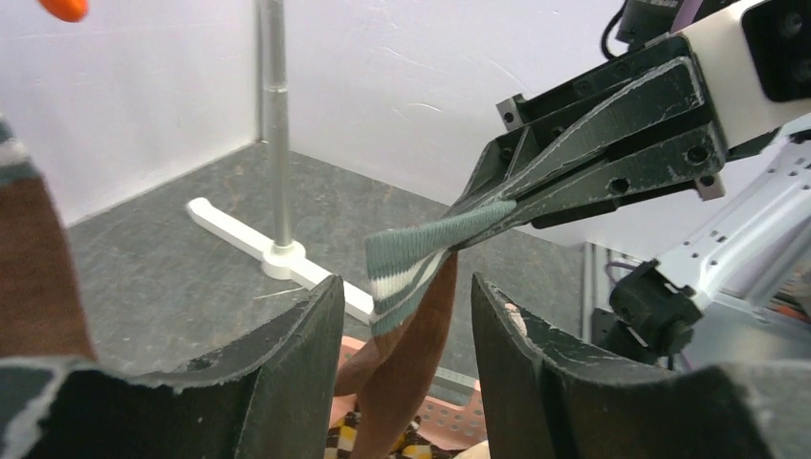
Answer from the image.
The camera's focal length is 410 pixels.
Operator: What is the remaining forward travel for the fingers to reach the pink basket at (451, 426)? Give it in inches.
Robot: ~1.1 inches.
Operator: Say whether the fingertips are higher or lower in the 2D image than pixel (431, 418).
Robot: Higher.
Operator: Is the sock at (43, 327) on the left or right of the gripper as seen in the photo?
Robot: Left.
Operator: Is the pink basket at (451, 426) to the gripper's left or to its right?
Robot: Right.
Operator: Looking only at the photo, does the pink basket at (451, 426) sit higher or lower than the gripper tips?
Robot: Lower.
